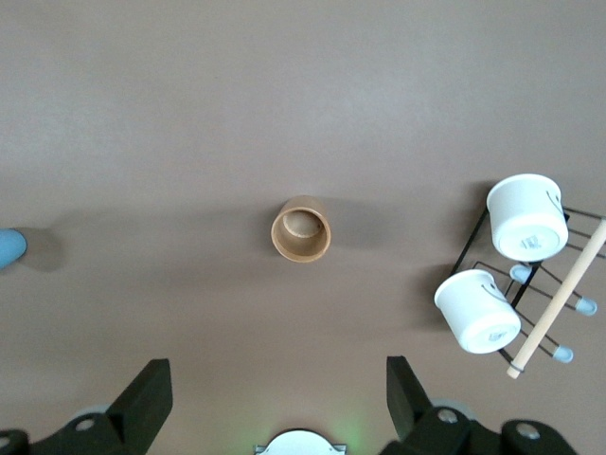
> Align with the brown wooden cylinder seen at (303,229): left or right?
From what I can see, right.
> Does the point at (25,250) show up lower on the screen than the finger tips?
No.
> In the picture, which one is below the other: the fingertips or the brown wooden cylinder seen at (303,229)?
The fingertips appear below the brown wooden cylinder seen at (303,229) in the picture.
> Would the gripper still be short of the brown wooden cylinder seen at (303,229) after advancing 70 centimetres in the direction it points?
No
